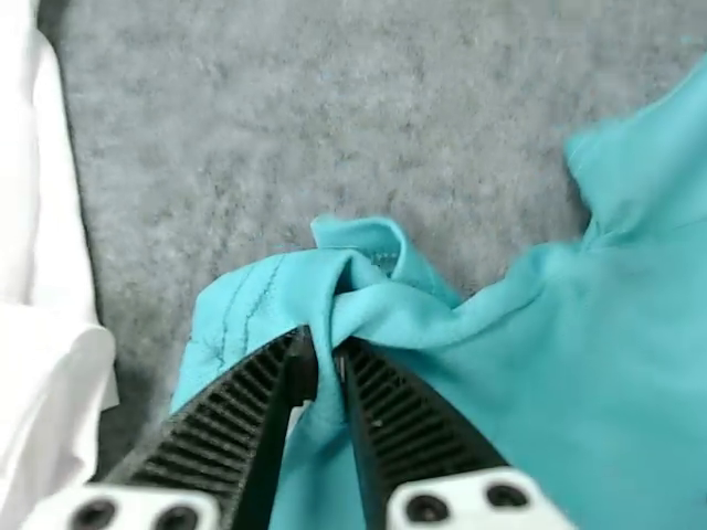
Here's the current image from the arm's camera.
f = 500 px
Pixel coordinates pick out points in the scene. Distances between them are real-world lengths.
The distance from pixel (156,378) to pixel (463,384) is 3.7 inches.
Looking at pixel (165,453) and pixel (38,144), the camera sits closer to pixel (165,453).
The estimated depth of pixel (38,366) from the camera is 5.1 inches.
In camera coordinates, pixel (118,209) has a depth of 6.6 inches.
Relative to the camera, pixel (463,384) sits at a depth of 5.2 inches.
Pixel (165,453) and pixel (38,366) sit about 2.6 inches from each other.
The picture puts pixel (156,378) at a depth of 6.2 inches.
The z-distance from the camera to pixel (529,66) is 6.8 inches.
